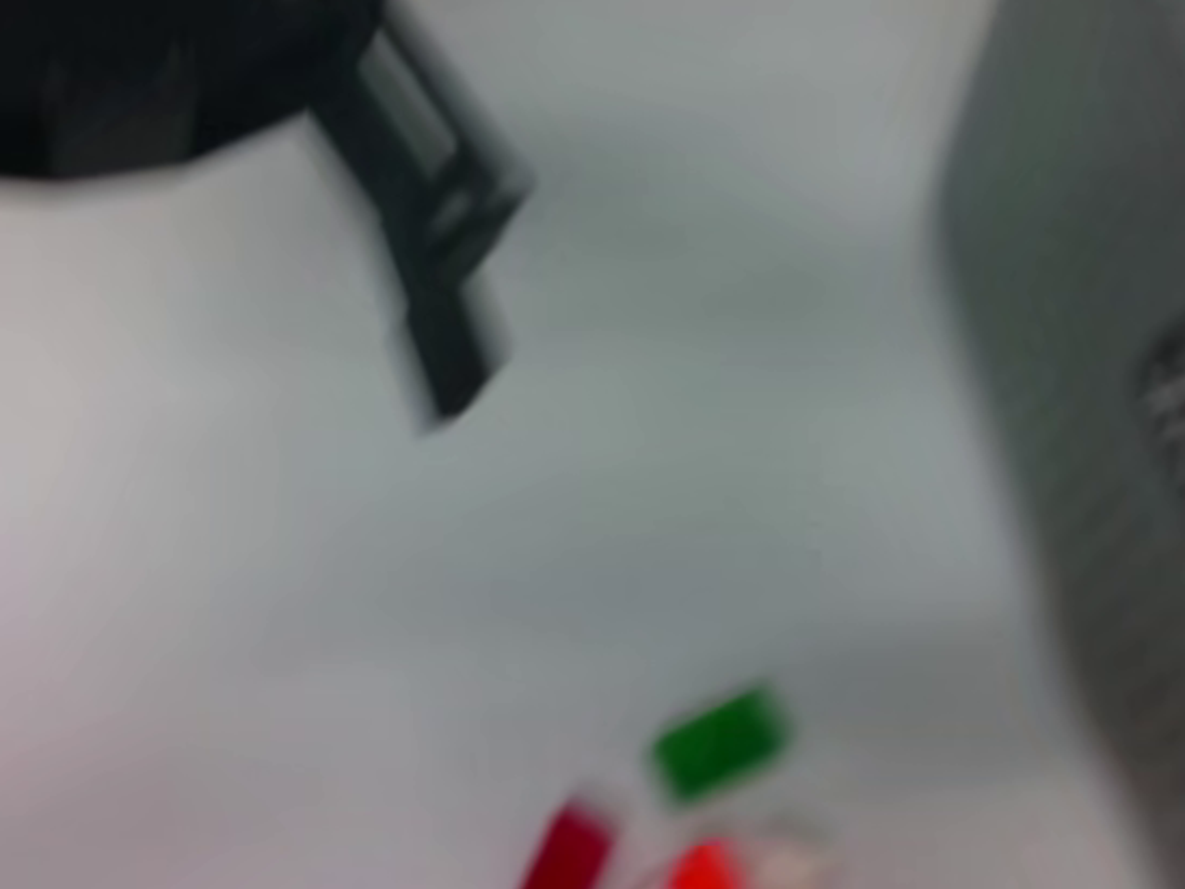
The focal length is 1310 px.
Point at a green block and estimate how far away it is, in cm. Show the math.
Position in the image: (719, 747)
Endpoints: (660, 775), (783, 716)
Size in pixels = sqrt((783 - 660)^2 + (775 - 716)^2) = 136 px
Real size ≈ 3.6 cm
Distance = focal length * real size / size in pixels = 1310 * 3.6 / 136 = 34.7 cm
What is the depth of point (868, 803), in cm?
33.1
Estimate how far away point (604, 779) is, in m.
0.334
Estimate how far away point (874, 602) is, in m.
0.358
